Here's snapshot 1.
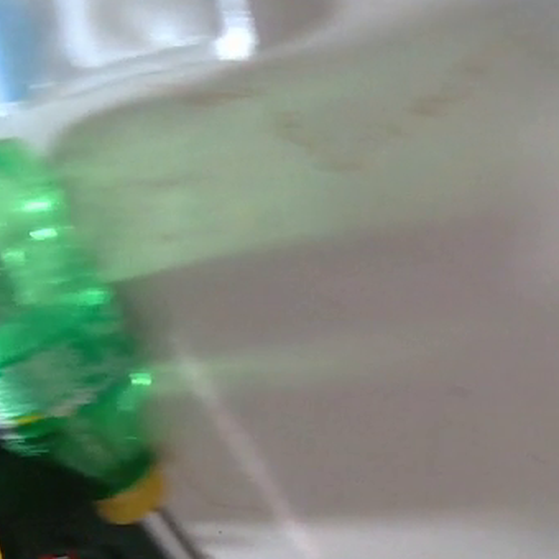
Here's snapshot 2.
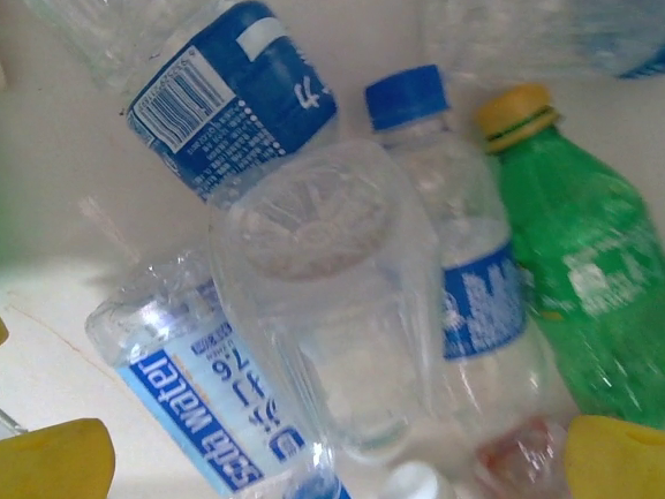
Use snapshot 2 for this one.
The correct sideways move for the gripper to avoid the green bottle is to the left.
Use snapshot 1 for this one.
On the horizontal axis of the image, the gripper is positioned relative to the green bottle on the right.
